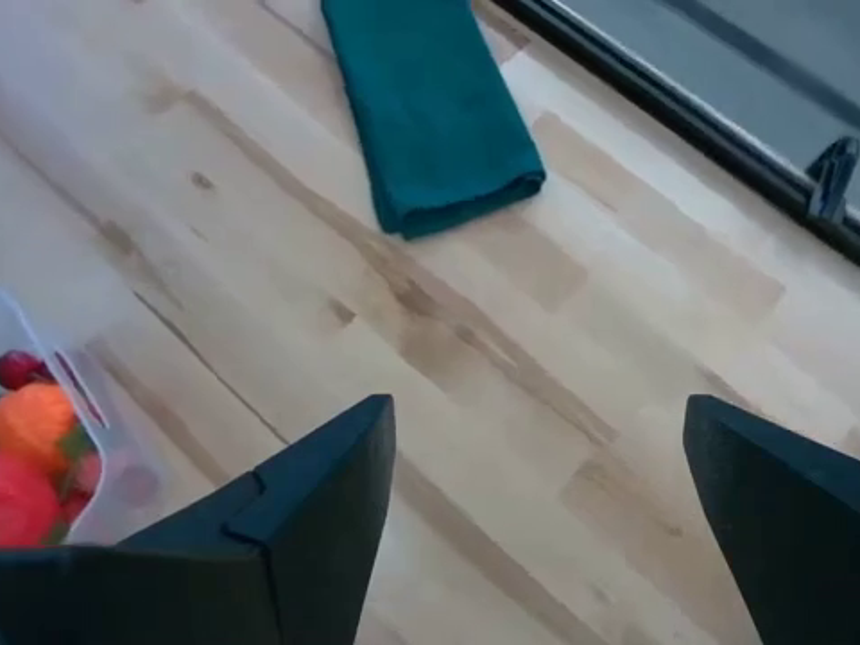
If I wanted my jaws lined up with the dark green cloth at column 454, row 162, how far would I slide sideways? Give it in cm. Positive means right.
-4.6
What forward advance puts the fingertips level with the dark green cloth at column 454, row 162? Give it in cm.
33.7
